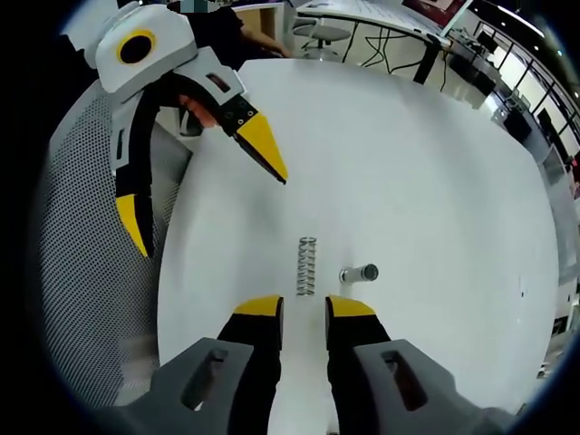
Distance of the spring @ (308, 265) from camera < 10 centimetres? No.
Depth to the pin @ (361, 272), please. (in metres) I'd say 0.118 metres.
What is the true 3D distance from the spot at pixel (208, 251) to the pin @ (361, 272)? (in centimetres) They're about 14.0 centimetres apart.
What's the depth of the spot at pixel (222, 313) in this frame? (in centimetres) I'd estimate 15.1 centimetres.
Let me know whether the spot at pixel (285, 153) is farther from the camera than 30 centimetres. No.
